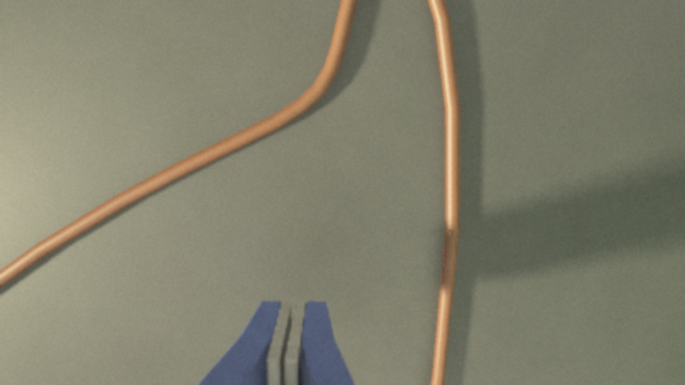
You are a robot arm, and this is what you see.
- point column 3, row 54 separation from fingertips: 0.101 m
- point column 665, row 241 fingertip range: 0.112 m
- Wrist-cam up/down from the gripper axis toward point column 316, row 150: up
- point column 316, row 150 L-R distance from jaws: right 0.005 m
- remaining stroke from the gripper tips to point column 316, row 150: 0.022 m
